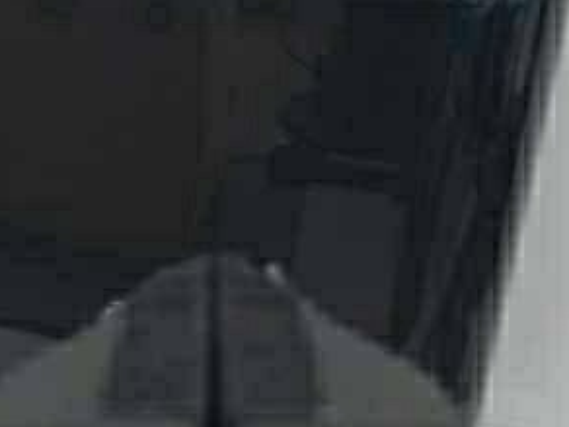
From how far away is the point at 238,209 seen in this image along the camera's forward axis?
1.650 feet

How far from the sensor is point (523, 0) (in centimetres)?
48.2

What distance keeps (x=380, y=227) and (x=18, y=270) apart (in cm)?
14.9

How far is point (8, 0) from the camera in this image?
483 mm

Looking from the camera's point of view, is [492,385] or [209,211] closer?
[209,211]

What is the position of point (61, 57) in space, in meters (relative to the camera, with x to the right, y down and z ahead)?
(-0.084, -0.059, 0.488)

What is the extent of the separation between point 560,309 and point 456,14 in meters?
0.262

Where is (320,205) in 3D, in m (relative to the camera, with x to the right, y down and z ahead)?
(0.014, -0.003, 0.501)

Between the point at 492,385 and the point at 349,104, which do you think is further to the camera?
the point at 492,385

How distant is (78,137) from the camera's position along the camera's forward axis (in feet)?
1.635

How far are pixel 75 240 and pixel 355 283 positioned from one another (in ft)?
0.373

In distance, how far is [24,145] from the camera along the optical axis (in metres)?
0.503

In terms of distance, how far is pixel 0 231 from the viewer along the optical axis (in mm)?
519

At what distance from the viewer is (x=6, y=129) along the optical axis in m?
0.502

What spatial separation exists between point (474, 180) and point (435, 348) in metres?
0.076

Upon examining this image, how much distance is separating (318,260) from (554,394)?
0.834 ft

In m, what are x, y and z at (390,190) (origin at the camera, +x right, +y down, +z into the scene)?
(0.041, -0.009, 0.498)

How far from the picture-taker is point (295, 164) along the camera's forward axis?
0.494 metres

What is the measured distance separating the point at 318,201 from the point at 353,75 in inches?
2.06

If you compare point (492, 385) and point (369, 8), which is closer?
point (369, 8)

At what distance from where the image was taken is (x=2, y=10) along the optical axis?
0.485 m
